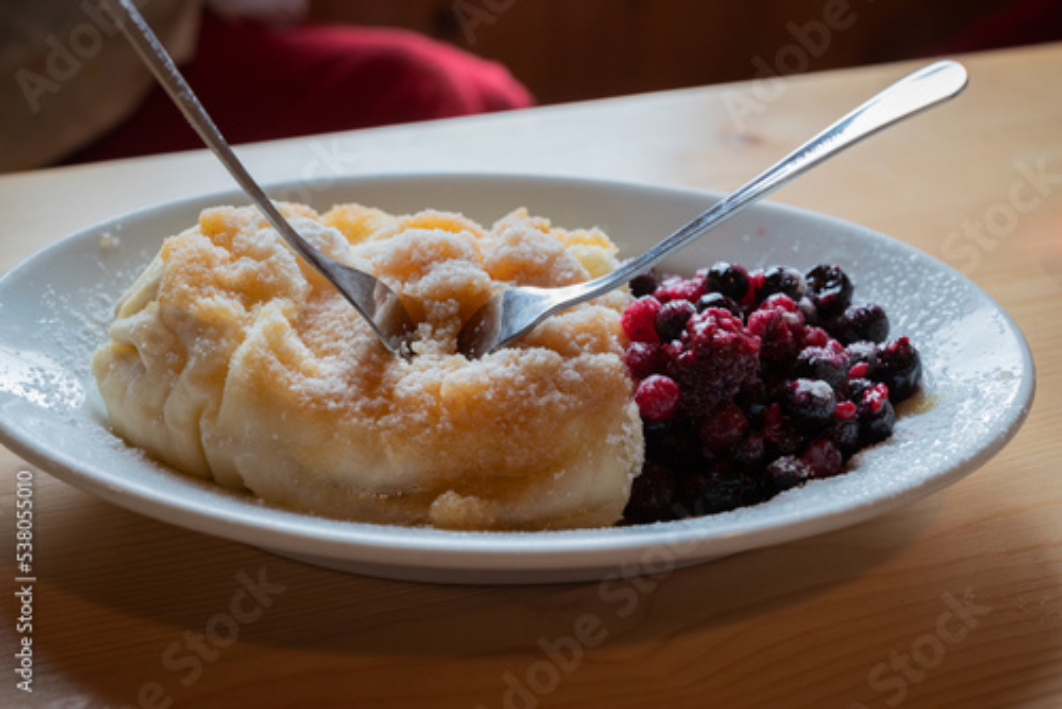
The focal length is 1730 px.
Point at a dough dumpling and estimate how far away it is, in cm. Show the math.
Pixel: (370, 408)
Endpoints: (111, 336), (634, 408)
Size in the image = √((634 − 111)² + (408 − 336)²) = 528 px
Physical size ≈ 14.9 cm
Distance = focal length × physical size ÷ size in the image = 1730 × 14.9 ÷ 528 = 48.8 cm
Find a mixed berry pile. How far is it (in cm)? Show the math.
Pixel: (755, 385)
Endpoints: (644, 427), (905, 338)
Size in the image = √((905 − 644)² + (427 − 338)²) = 276 px
Physical size ≈ 8.1 cm
Distance = focal length × physical size ÷ size in the image = 1730 × 8.1 ÷ 276 = 50.8 cm
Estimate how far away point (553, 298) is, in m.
0.515
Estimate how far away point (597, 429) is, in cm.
48.8
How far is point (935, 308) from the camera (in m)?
0.559
